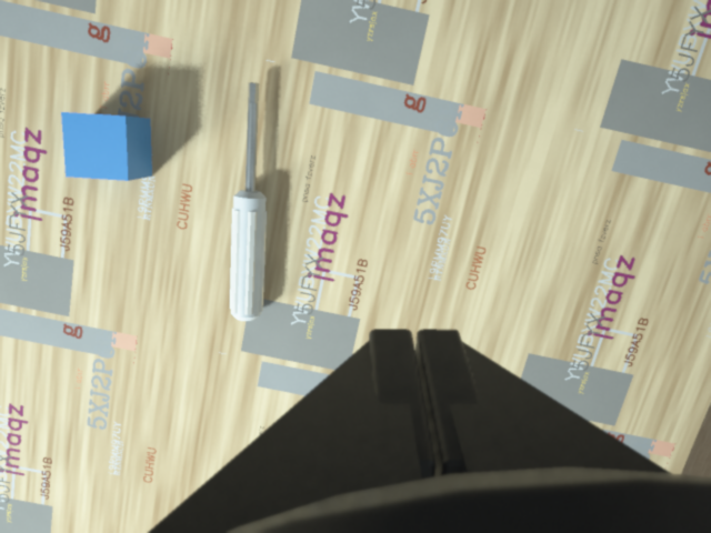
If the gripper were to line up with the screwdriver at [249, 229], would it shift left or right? Hmm, left.
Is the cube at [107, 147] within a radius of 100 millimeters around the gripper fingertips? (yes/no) no
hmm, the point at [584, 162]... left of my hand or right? That's right.
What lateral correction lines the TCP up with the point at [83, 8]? 147 millimeters to the left, approximately.
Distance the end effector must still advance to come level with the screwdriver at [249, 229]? 188 millimeters from the fingertips.
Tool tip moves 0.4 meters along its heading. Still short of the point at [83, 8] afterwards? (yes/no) no
